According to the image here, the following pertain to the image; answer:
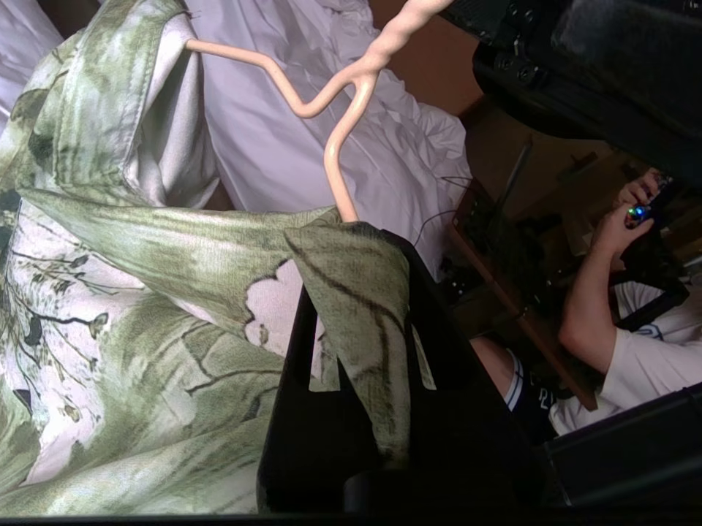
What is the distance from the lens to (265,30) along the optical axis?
1.213m

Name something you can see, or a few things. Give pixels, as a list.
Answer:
- seated person (656,344)
- controller (638,215)
- shirt (129,307)

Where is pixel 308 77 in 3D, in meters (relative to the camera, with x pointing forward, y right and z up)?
(1.259, -0.119, 0.496)

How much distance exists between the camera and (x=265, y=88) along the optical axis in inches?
43.49

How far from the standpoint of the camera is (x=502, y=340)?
3.980 ft

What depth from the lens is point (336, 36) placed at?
4.835 feet

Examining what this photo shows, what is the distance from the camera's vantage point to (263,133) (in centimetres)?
105.1

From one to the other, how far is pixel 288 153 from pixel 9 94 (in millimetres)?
583

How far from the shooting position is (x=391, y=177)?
116.6 cm

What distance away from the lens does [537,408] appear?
1.176 meters

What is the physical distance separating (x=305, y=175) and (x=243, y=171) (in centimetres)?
14.6

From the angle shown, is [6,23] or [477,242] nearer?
[6,23]

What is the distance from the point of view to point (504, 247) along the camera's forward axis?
3.572 ft

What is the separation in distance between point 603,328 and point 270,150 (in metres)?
0.796

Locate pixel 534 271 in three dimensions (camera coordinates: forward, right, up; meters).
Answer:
(1.161, 0.435, -0.020)

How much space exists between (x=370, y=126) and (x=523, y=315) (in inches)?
24.36
